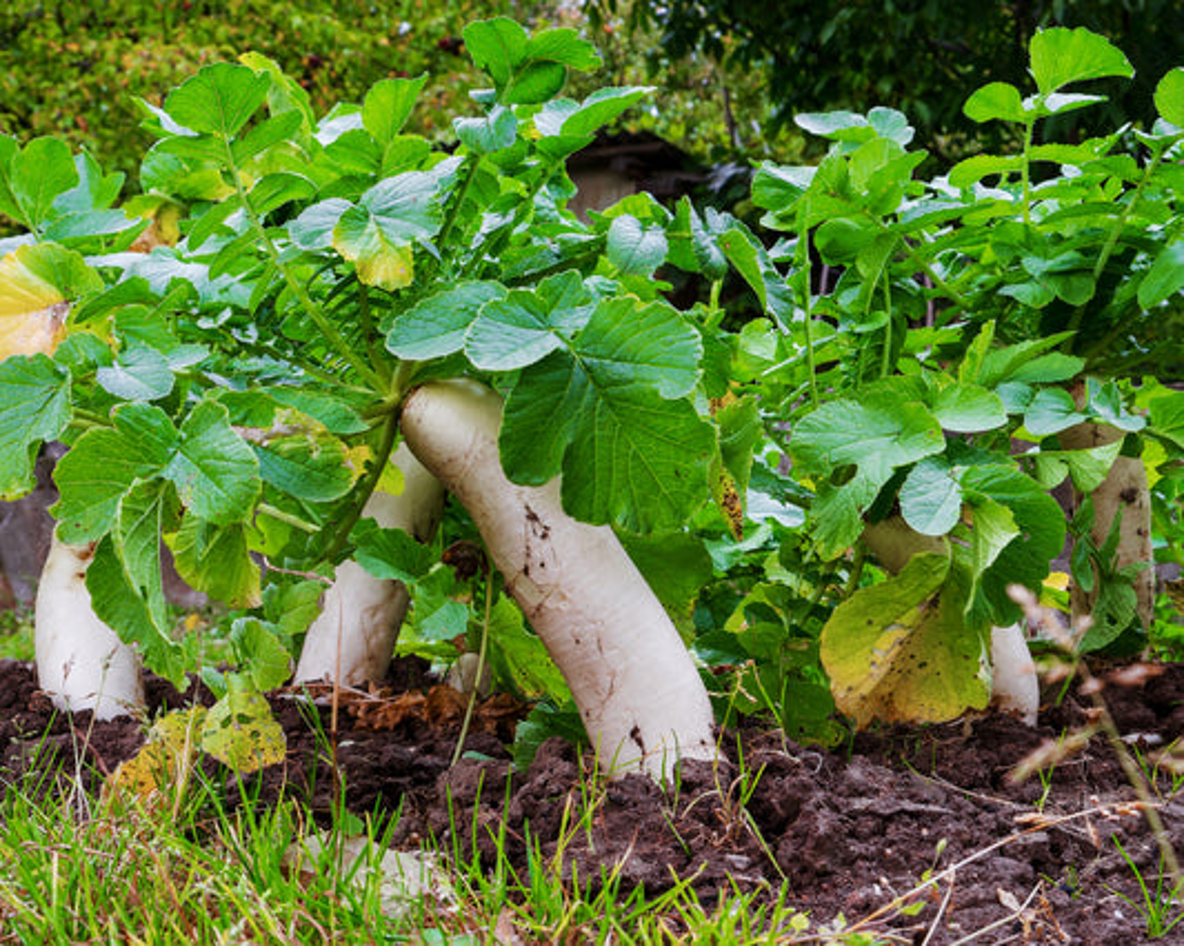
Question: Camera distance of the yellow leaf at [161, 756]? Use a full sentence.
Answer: Relative to the camera, the yellow leaf at [161, 756] sits at a depth of 111.2 cm.

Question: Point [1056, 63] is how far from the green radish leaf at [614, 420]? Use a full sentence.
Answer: The green radish leaf at [614, 420] and point [1056, 63] sit about 36.0 cm from each other.

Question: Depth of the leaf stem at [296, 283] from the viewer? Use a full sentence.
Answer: The distance from the camera to the leaf stem at [296, 283] comes out to 103.6 cm.

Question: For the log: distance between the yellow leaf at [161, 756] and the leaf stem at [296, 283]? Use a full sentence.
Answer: The estimated distance from the leaf stem at [296, 283] to the yellow leaf at [161, 756] is 30.4 cm.

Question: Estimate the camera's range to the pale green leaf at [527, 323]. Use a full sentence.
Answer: The distance from the camera to the pale green leaf at [527, 323] comes out to 97.3 cm.

